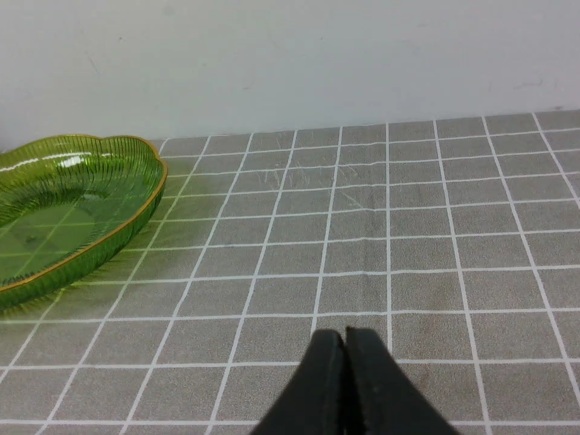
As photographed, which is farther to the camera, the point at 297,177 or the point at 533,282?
the point at 297,177

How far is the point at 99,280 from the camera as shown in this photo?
1.337ft

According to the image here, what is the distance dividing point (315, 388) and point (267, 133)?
1.640 ft

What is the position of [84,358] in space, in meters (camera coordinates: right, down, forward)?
(-0.125, 0.086, 0.343)

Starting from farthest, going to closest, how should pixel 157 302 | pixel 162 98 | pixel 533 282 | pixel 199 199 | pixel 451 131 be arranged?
1. pixel 162 98
2. pixel 451 131
3. pixel 199 199
4. pixel 157 302
5. pixel 533 282

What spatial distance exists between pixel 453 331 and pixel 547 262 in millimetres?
90

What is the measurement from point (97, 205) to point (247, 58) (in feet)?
0.629

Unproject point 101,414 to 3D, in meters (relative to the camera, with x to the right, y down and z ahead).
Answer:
(-0.103, 0.107, 0.306)

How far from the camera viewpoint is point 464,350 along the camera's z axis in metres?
0.301

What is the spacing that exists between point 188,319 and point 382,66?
0.988 feet

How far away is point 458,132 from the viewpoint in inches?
20.39

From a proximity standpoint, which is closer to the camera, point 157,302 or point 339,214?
point 157,302

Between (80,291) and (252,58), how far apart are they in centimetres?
26.3

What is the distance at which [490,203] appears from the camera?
413 mm

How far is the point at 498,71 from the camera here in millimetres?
505

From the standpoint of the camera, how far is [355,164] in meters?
0.494

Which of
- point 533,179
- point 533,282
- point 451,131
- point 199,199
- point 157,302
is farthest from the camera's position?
point 451,131

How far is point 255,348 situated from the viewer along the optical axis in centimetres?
32.7

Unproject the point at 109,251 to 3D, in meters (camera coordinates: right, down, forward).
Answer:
(-0.129, 0.024, 0.403)

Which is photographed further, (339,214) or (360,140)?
(360,140)

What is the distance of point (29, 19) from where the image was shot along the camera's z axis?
524 mm

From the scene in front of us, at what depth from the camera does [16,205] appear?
503mm

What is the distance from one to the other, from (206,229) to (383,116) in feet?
0.730
